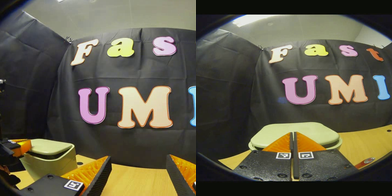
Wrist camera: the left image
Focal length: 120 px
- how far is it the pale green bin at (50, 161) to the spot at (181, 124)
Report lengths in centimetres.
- 64.8 centimetres
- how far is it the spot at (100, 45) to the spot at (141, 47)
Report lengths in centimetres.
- 36.6 centimetres
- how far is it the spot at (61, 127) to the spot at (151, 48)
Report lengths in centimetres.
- 99.7 centimetres
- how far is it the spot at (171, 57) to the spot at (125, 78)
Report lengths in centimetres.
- 36.2 centimetres
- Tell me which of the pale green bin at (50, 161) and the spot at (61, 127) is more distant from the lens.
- the spot at (61, 127)
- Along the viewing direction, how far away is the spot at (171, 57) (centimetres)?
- 63.2 centimetres
